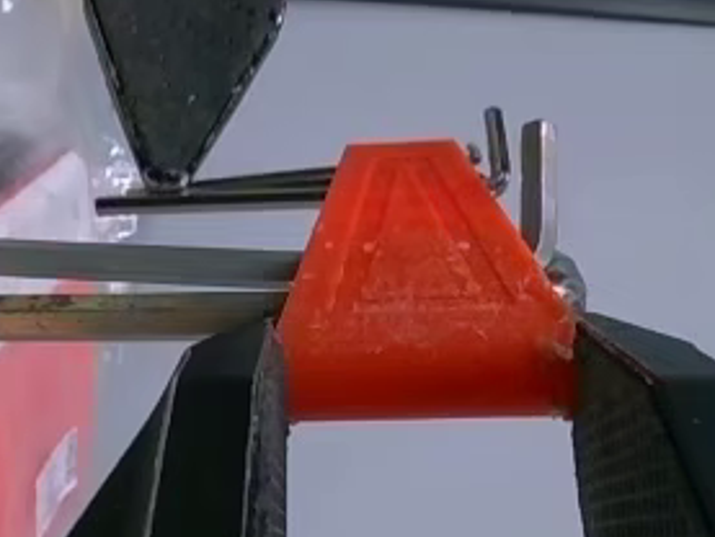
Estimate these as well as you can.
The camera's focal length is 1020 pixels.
From this vantage point, how far off is the spot at pixel (233, 409)?
(A) 54.7 cm (B) 7.7 cm (C) 28.5 cm (D) 14.8 cm
B
From this vantage point, how far off is the spot at pixel (362, 391)?
(A) 3.0 cm (B) 6.5 cm (C) 4.4 cm (D) 9.6 cm
D
From this vantage point, how far off is the spot at pixel (246, 274)?
(A) 12.2 cm (B) 7.0 cm
A
From this vantage point, how far off is the spot at pixel (388, 324)?
(A) 9.9 cm (B) 6.7 cm (C) 14.8 cm (D) 4.5 cm
A
